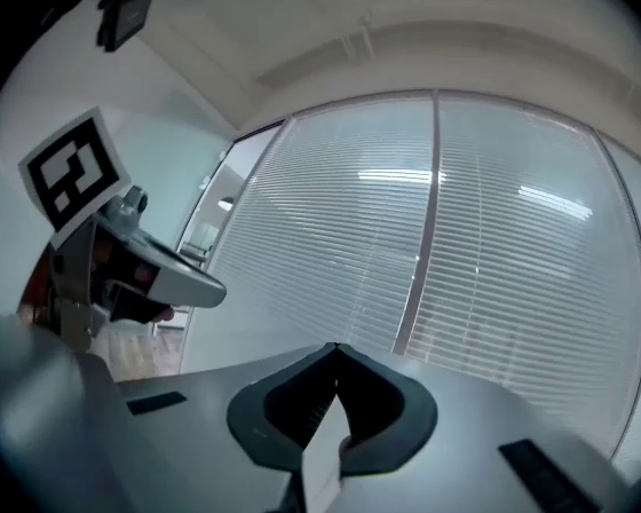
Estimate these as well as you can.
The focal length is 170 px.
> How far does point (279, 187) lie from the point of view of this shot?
Around 88.2 cm.
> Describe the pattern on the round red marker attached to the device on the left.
The marker is not round or red; it is a square black-and-white one with a blocky pattern.
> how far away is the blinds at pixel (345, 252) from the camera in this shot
Around 57.8 cm.
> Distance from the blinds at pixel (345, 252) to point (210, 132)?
Around 224.2 cm.
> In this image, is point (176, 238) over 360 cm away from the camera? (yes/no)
No.
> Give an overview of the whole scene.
A wide-angle view over a grey gripper with dark jaws and a thin white piece between them looks toward large glass panels with horizontal blinds. On the left, a similar grey device carrying a black-and-white square marker is being held up, with part of a hand visible. Behind it are pale walls and an opening that shows more of the interior.
